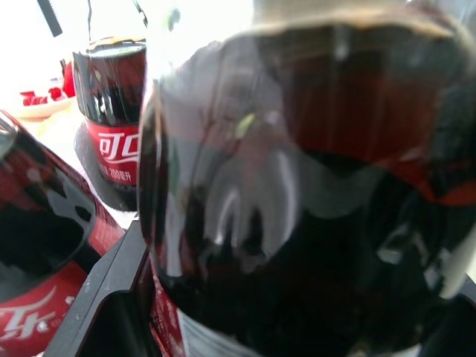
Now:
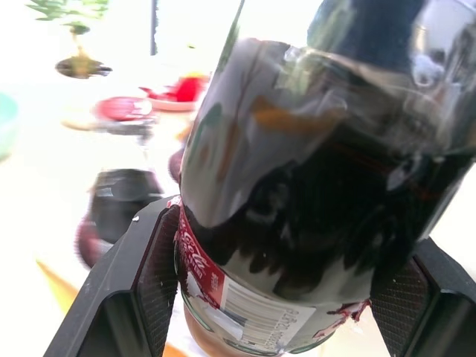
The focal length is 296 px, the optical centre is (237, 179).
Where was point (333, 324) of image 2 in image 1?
out of view
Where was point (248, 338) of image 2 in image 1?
out of view
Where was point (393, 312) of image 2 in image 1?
on the gripper
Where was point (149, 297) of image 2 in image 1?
on the gripper
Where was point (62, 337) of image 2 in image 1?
moved
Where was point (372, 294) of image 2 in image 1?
on the gripper
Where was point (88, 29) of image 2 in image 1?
out of view
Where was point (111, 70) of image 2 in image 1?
out of view
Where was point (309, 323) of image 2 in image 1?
out of view
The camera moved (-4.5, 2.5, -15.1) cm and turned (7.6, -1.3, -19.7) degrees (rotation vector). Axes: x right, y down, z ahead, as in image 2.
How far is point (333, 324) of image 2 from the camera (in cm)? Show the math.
Match in image 1: out of view, so can't triangulate
Depth by eye ≈ 7.0 cm
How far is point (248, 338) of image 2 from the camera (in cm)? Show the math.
Match in image 1: out of view, so can't triangulate
Depth by eye ≈ 7.2 cm
